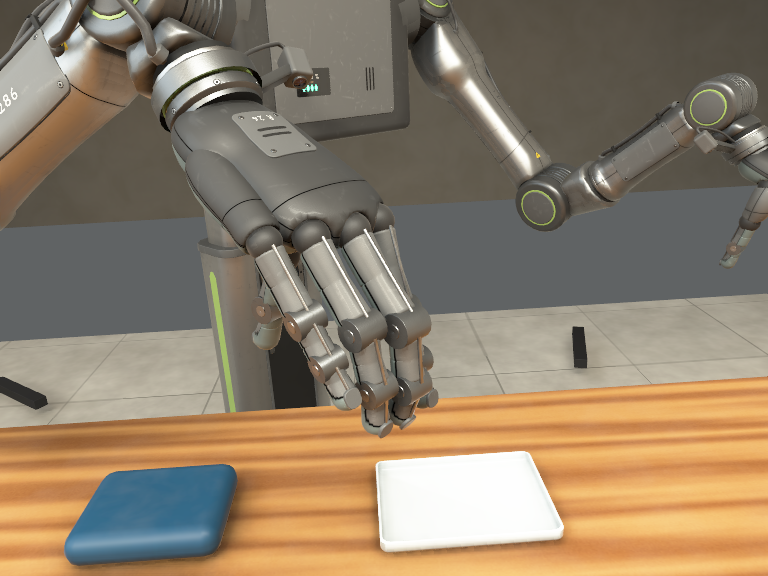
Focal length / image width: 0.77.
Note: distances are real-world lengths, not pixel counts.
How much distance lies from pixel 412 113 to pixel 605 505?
207.43 inches

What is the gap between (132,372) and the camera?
271.1 centimetres

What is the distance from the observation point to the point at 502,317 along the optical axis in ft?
10.197

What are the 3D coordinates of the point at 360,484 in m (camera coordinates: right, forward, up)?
(-0.027, 0.674, -0.223)

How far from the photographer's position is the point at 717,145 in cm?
78.8

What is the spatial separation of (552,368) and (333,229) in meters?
2.408

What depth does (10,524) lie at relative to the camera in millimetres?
639

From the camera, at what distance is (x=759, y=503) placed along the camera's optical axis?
0.616 m

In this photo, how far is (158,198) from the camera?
18.703 feet

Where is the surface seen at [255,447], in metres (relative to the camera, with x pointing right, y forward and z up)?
(-0.162, 0.752, -0.202)

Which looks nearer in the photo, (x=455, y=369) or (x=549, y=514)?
(x=549, y=514)

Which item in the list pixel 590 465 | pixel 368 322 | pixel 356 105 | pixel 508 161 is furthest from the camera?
pixel 508 161

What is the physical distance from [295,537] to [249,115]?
44.1 cm

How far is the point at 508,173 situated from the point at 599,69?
199.94 inches

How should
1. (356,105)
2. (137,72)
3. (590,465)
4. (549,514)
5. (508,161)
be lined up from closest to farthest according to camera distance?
(137,72)
(549,514)
(590,465)
(356,105)
(508,161)

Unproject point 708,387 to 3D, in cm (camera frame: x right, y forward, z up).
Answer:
(45.7, 83.7, -14.0)

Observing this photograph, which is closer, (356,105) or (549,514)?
(549,514)

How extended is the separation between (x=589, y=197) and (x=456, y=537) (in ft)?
2.142

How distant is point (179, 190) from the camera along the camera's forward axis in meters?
5.685

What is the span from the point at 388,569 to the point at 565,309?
2.789 m

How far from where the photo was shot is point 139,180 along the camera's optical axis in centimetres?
563.5

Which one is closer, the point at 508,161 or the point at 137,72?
the point at 137,72

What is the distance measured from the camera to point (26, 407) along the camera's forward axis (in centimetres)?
245.6
